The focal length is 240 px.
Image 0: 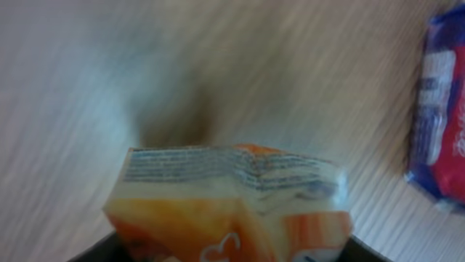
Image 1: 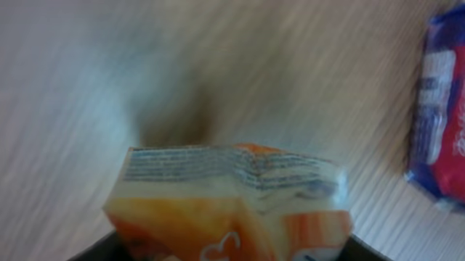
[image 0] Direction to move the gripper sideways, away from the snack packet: left.
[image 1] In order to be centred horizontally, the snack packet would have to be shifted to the left.
